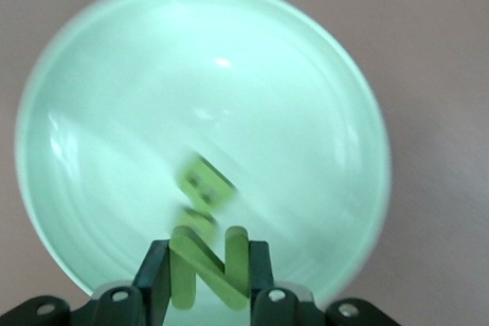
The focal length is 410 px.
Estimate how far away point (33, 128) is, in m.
0.22
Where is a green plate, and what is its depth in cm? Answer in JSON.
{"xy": [182, 69], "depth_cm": 22.8}
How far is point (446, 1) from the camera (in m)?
0.21
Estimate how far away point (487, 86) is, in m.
0.22
